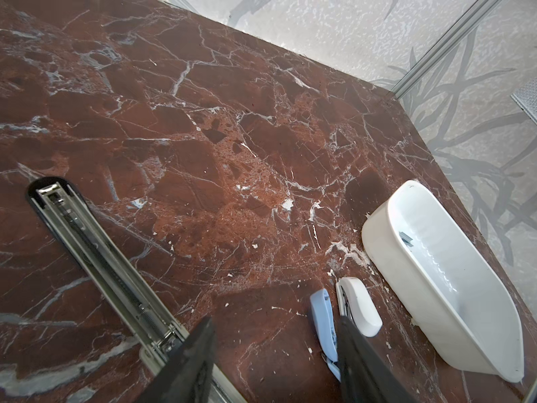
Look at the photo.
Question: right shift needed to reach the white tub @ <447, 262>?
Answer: Yes

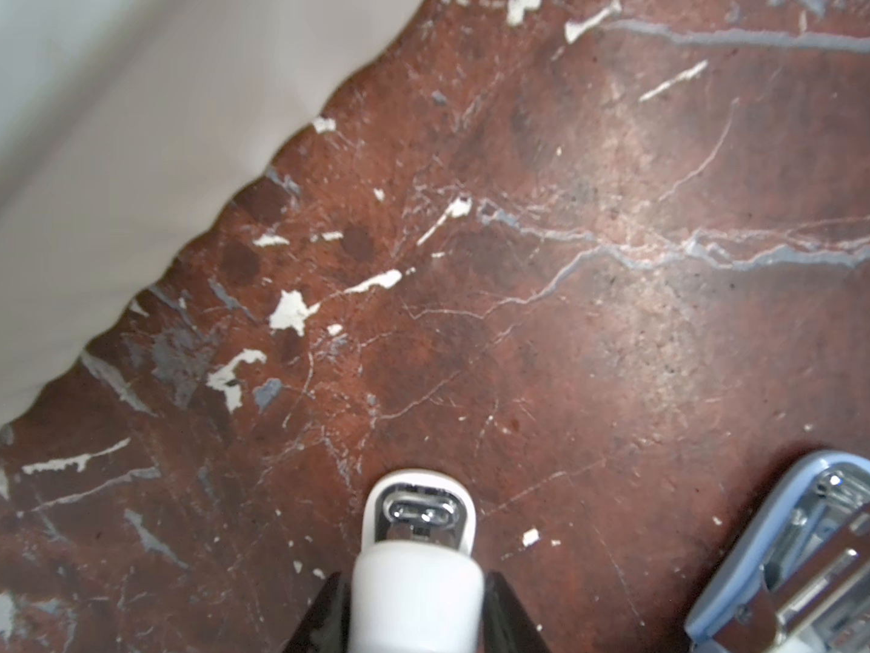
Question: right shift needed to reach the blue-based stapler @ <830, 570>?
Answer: Yes

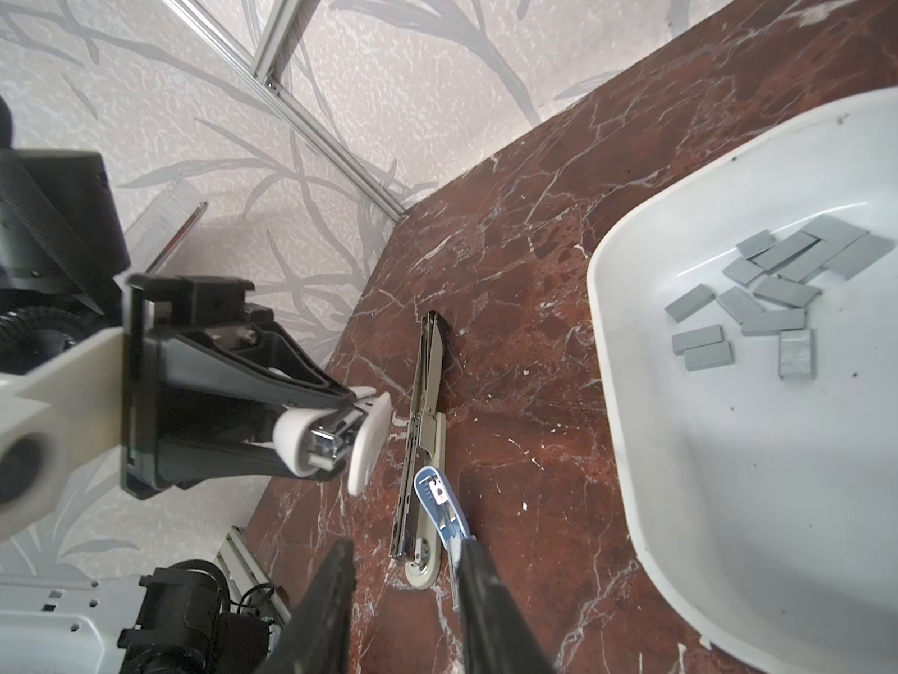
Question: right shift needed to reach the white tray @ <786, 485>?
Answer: Yes

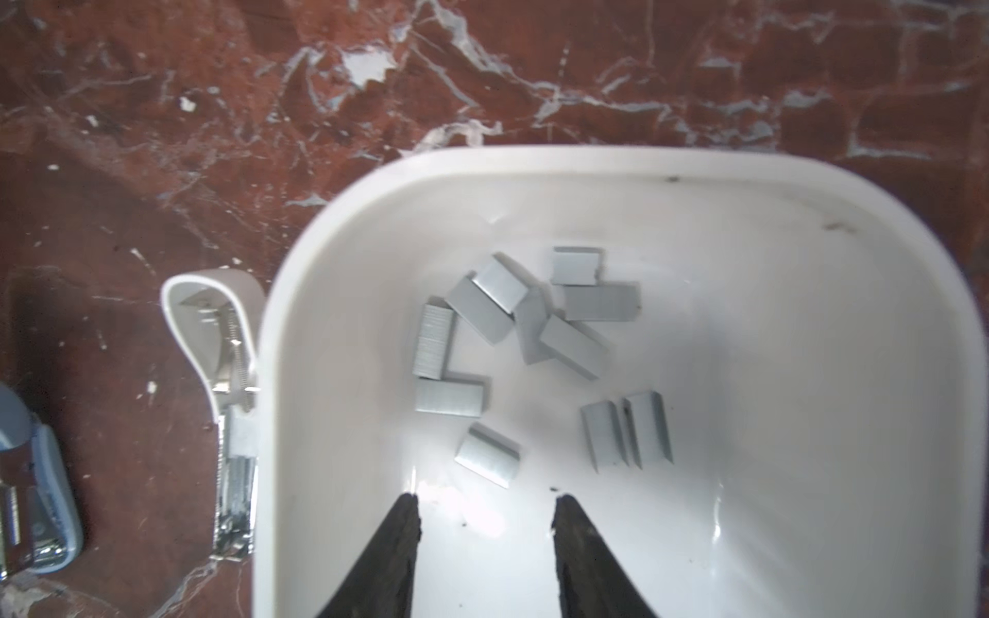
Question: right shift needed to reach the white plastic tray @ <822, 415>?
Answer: Yes

